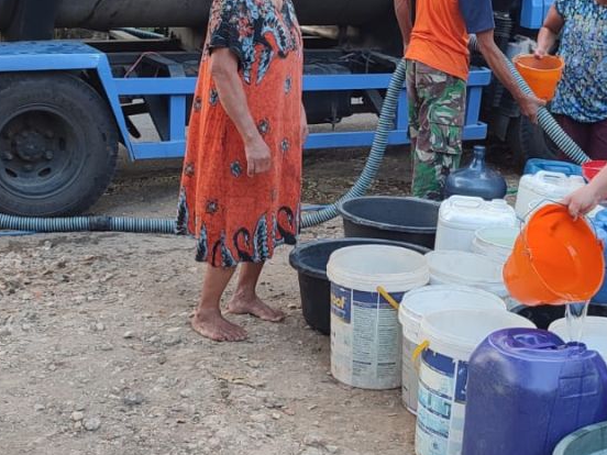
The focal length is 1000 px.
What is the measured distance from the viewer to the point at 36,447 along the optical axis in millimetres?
3329

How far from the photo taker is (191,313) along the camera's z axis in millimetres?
4461

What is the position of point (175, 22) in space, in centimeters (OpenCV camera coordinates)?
(-81, -130, 632)

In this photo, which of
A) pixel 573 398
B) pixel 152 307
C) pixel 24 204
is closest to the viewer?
pixel 573 398

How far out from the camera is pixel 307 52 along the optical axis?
282 inches

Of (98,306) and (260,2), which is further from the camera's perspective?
(98,306)

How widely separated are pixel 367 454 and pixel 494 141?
13.8ft

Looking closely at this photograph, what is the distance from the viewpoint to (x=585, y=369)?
2.69 meters

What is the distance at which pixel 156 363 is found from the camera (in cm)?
396

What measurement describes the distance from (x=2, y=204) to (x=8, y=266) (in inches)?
25.4

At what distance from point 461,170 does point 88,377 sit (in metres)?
1.99

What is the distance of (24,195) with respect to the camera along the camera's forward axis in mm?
5725

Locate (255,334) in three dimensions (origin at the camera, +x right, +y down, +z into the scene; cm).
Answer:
(-20, 44, 423)

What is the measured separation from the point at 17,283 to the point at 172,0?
6.97ft

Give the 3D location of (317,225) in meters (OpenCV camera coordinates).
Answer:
(0.08, -0.01, 5.80)

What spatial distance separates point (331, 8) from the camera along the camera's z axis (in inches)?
261

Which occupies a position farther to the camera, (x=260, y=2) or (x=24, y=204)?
(x=24, y=204)

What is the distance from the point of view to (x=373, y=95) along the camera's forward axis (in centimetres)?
663

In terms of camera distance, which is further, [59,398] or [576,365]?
[59,398]

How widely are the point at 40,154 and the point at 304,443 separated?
3.10 metres

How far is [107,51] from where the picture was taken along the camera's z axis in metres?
6.77

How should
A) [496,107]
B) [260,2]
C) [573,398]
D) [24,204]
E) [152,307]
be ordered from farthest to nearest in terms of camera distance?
[496,107] > [24,204] > [152,307] > [260,2] > [573,398]

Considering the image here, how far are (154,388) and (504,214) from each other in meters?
1.55
